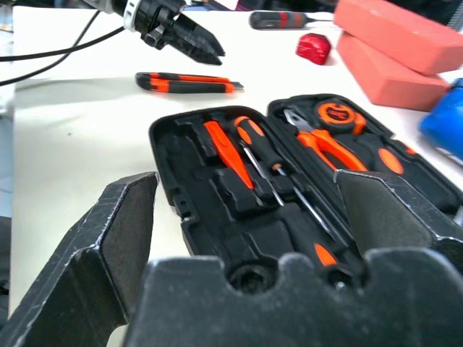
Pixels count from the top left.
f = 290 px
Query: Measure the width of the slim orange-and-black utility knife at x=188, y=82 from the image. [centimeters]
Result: 2.6 cm
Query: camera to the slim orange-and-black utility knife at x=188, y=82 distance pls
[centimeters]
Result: 39.8 cm
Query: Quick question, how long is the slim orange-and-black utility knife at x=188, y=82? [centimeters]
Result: 15.7 cm
